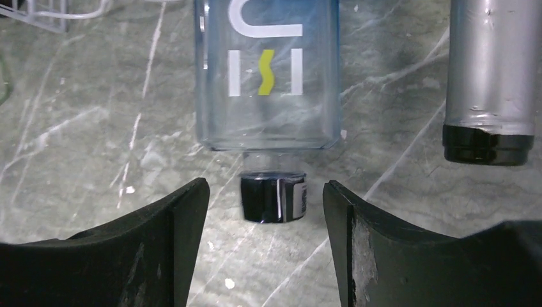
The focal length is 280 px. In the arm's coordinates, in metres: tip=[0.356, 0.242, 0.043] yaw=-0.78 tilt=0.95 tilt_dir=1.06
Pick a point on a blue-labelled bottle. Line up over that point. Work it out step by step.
Blue-labelled bottle: at (268, 103)
Going straight down, the gripper lands at: (265, 187)
Gap right in the picture ≈ 0.016 m
Gap up in the picture ≈ 0.037 m
Picture right, in the arm's axes = (cos(yaw), sin(yaw)) = (cos(-0.78), sin(-0.78)) = (0.711, -0.703)
Picture up, in the arm's axes = (-sin(yaw), cos(yaw)) = (0.703, 0.711)
Move = gap right × picture right + gap up × picture up = 0.016 × (0.711, -0.703) + 0.037 × (0.703, 0.711) = (0.037, 0.015) m
Target = tip + move = (0.356, 0.242) + (0.037, 0.015) = (0.393, 0.257) m
Distance to move = √(0.037² + 0.015²) = 0.040 m
Already lined up (within 0.02 m)? 0.040 ≥ 0.02, so no
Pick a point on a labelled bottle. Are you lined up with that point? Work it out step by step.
Labelled bottle: at (495, 25)
Going straight down, the gripper lands at: (265, 187)
Gap right in the picture ≈ 0.098 m
Gap up in the picture ≈ 0.063 m
Picture right, in the arm's axes = (cos(yaw), sin(yaw)) = (cos(-0.78), sin(-0.78)) = (0.711, -0.703)
Picture up, in the arm's axes = (-sin(yaw), cos(yaw)) = (0.703, 0.711)
Move = gap right × picture right + gap up × picture up = 0.098 × (0.711, -0.703) + 0.063 × (0.703, 0.711) = (0.114, -0.024) m
Target = tip + move = (0.356, 0.242) + (0.114, -0.024) = (0.470, 0.218) m
Distance to move = √(0.114² + (-0.024)²) = 0.116 m
Lined up (within 0.02 m)? 0.116 ≥ 0.02, so no
